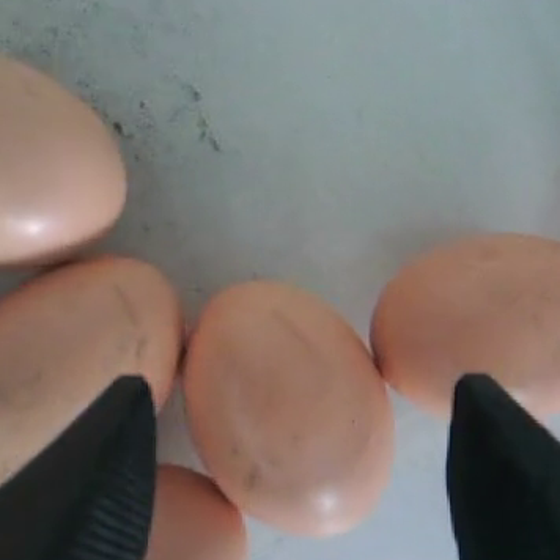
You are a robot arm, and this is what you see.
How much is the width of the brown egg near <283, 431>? It's about 4.4 cm across.
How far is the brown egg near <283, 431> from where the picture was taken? The depth is 15.7 cm.
